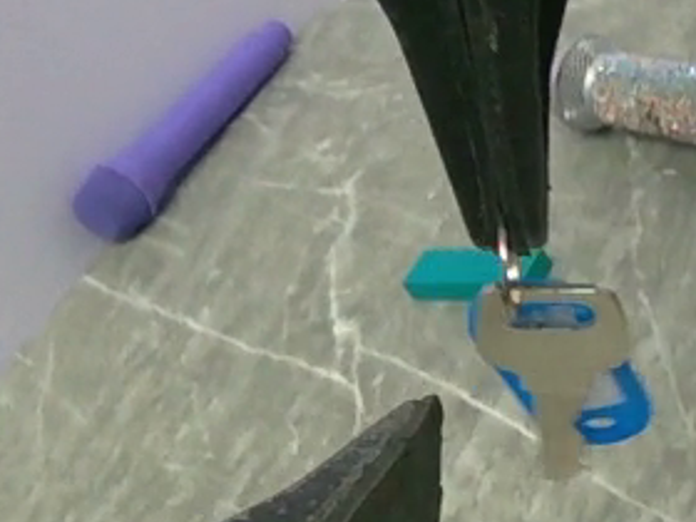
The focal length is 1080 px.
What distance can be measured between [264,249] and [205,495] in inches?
7.44

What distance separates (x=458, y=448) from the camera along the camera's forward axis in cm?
46.1

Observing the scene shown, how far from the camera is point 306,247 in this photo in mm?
660

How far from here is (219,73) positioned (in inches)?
33.95

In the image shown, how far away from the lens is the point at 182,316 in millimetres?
677

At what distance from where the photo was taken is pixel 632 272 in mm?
482

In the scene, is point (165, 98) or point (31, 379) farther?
point (165, 98)

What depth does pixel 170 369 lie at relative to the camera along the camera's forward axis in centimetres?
63.9

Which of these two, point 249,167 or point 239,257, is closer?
point 239,257

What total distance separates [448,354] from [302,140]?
11.79 inches

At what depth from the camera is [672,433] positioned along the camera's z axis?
15.74 inches

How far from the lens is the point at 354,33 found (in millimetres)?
869

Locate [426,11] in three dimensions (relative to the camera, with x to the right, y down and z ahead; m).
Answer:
(0.010, -0.032, 0.140)

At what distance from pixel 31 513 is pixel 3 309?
0.189m

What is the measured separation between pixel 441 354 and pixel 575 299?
35.3 cm

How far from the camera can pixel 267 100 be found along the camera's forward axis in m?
0.859

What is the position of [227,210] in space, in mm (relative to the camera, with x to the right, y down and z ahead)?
(-74, -33, 752)

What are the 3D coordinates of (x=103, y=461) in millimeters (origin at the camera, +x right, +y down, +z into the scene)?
(-123, 106, 607)

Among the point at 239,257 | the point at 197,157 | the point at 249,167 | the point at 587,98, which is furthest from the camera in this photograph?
the point at 197,157

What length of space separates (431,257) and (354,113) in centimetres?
23.0

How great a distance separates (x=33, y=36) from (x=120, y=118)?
0.078 m

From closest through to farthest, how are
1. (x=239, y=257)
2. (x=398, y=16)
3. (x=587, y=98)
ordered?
1. (x=398, y=16)
2. (x=587, y=98)
3. (x=239, y=257)

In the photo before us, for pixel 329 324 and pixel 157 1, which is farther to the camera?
pixel 157 1
